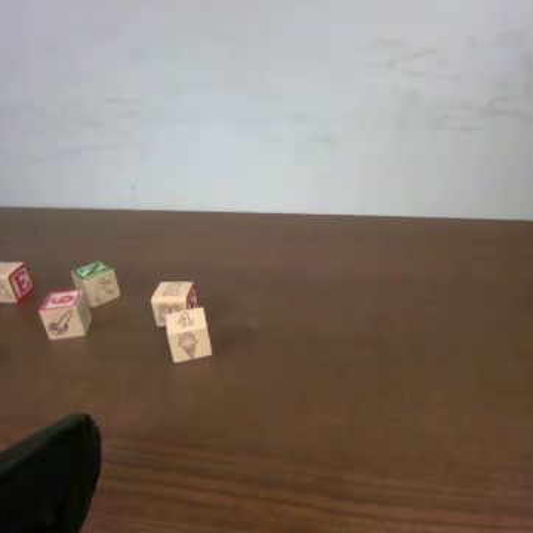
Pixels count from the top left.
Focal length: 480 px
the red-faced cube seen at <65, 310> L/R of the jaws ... left
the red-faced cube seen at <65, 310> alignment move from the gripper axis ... left: 0.222 m and down: 0.131 m
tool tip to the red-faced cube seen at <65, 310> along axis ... 0.278 m
